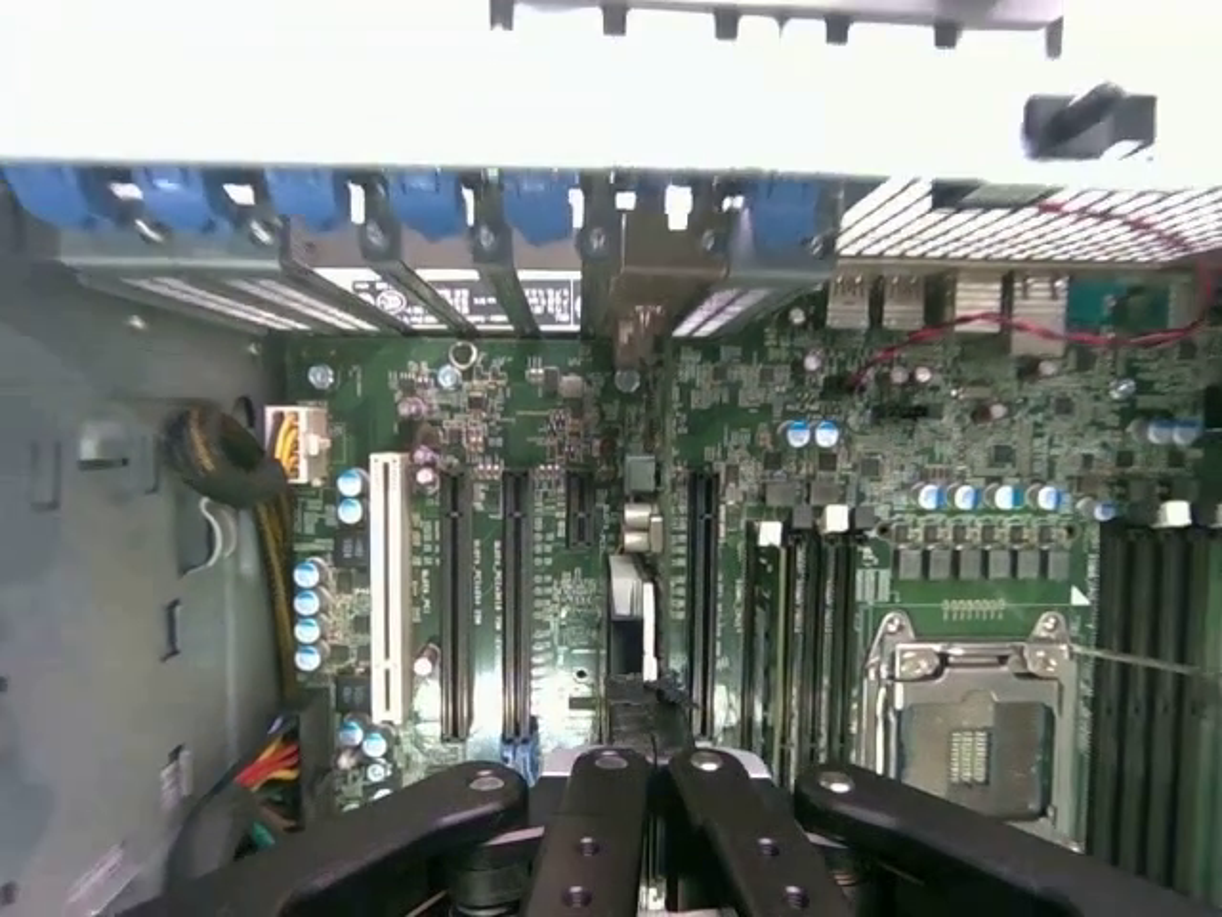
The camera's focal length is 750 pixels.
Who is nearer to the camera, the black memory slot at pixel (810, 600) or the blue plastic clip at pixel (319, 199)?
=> blue plastic clip
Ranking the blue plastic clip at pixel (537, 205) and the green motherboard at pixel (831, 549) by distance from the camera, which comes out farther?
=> green motherboard
